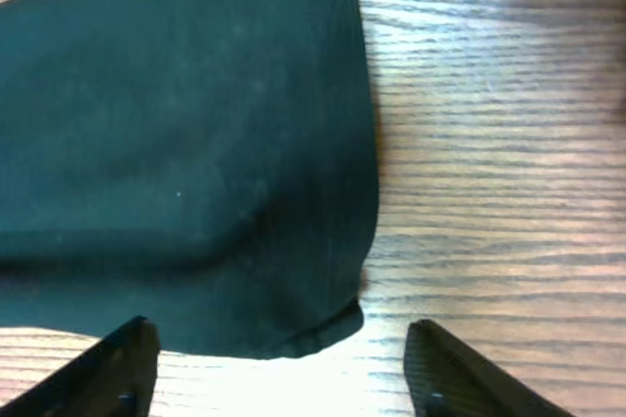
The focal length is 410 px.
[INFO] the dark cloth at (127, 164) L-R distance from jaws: left by 6.8 cm
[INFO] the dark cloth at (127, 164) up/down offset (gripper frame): up by 0.6 cm
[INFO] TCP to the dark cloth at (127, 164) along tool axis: 9.8 cm
